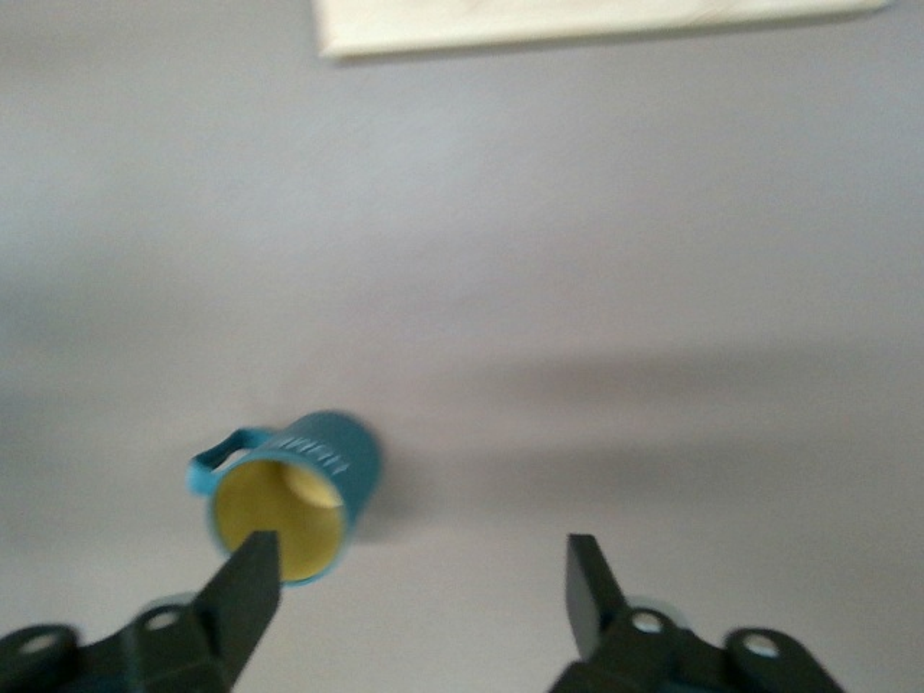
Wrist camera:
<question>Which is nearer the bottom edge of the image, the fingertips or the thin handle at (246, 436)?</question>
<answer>The fingertips</answer>
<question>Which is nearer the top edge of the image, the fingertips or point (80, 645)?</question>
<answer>The fingertips</answer>
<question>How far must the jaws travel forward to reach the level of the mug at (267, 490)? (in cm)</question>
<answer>20.0 centimeters</answer>
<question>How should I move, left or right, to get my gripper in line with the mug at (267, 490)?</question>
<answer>Left</answer>
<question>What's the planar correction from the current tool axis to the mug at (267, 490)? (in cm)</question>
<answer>11.8 centimeters to the left, 5.7 centimeters down</answer>
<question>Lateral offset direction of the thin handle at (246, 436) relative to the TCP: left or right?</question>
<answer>Left</answer>
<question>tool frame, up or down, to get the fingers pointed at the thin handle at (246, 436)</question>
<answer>Down</answer>
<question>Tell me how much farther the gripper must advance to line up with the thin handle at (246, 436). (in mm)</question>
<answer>237 millimeters</answer>
